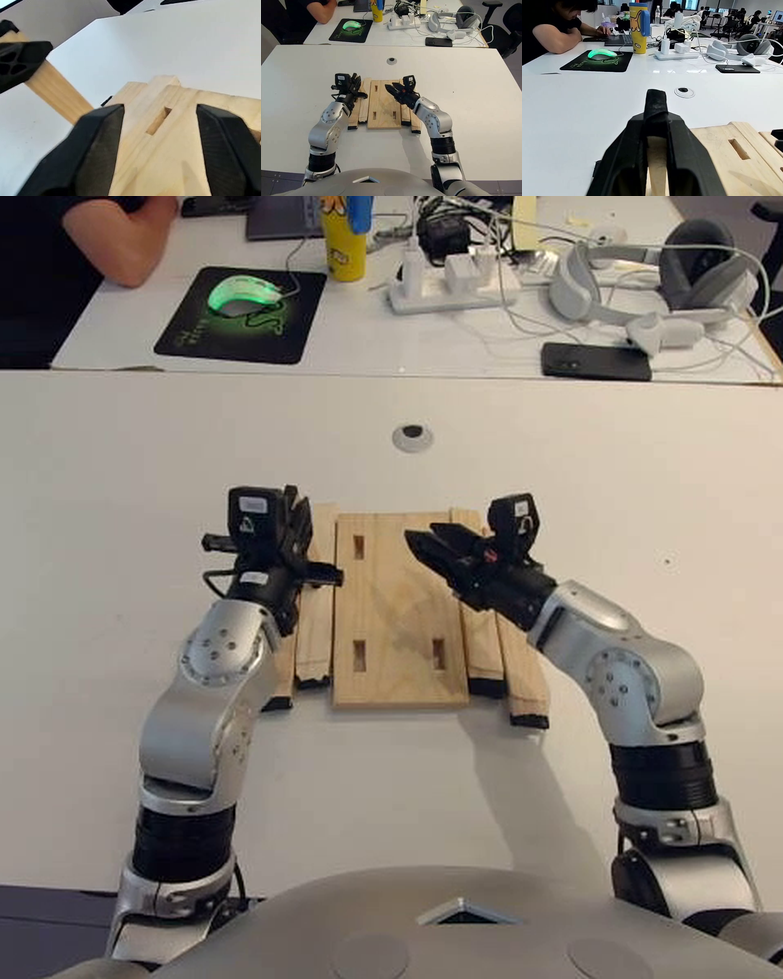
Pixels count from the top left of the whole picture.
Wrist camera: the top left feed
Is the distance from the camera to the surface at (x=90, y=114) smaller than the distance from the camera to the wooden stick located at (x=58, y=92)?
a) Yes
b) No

a) Yes

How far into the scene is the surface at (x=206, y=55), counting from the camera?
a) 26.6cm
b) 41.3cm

a) 26.6cm

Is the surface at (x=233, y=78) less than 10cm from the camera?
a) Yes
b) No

b) No

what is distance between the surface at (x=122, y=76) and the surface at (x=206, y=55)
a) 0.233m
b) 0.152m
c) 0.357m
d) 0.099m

b) 0.152m

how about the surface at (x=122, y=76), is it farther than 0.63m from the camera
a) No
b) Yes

a) No

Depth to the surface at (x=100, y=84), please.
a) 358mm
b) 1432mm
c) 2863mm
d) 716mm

a) 358mm

